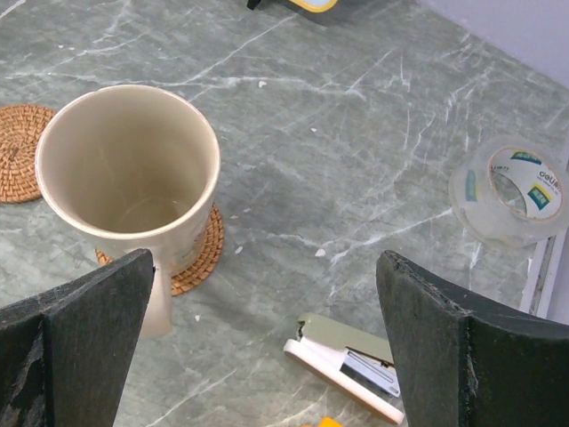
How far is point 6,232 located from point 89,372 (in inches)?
10.88

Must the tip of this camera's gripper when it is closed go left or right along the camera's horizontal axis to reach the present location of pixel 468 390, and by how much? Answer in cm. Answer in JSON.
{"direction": "right", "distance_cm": 4.5}

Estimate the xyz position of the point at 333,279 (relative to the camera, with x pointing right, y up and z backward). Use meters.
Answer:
(0.044, -0.060, -0.351)

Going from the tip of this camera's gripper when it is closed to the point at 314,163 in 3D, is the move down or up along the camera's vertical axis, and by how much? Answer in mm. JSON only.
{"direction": "up", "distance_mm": 69}

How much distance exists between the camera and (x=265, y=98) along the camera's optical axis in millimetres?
411

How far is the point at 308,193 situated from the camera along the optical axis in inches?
14.92

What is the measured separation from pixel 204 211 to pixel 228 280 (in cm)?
14.0

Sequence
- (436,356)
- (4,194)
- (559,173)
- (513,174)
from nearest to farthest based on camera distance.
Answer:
(436,356) < (4,194) < (559,173) < (513,174)

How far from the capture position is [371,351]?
1.008 ft

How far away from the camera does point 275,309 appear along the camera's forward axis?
1.086 feet

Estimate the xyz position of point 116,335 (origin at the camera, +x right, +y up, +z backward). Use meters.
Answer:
(-0.052, -0.038, -0.118)

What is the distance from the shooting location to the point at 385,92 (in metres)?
0.45

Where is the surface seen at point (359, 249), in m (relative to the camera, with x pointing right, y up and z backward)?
(0.071, -0.034, -0.367)

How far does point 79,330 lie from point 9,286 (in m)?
0.26

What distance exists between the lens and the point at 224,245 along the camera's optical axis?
34.3 centimetres

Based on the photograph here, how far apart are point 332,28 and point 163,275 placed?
1.286ft

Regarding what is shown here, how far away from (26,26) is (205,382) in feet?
1.29

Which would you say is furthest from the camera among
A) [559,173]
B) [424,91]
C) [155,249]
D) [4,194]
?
[424,91]

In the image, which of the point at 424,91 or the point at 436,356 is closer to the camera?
the point at 436,356

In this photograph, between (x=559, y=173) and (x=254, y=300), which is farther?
(x=559, y=173)

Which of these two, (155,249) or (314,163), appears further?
(314,163)

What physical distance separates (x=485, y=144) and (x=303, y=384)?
11.48 inches

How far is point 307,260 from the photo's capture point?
353mm

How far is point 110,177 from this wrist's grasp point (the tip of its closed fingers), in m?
0.17

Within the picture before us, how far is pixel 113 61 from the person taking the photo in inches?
15.43

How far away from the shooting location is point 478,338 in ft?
0.24

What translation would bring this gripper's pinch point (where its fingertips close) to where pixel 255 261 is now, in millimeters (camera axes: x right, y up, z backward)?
(-18, -25, -194)
